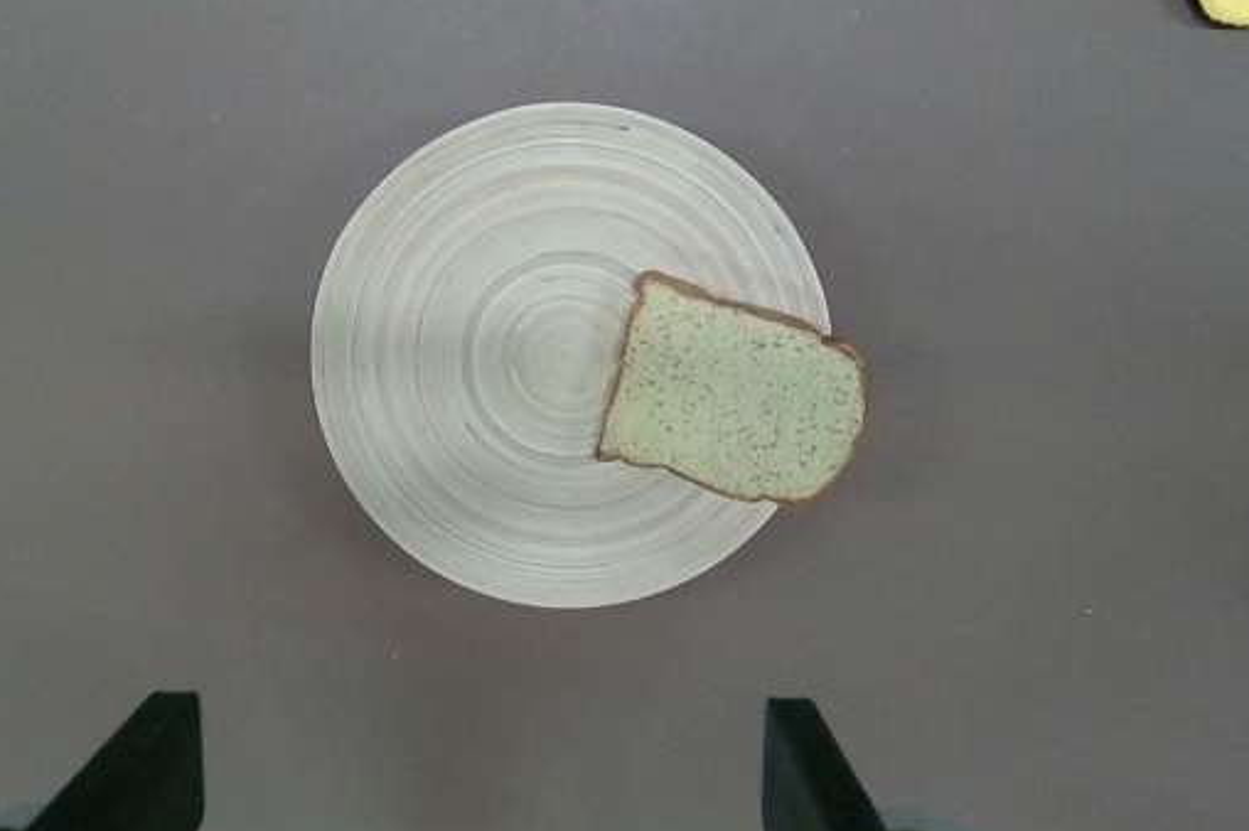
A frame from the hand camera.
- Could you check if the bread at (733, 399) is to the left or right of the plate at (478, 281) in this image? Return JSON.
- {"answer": "right"}
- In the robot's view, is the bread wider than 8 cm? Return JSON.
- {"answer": true}
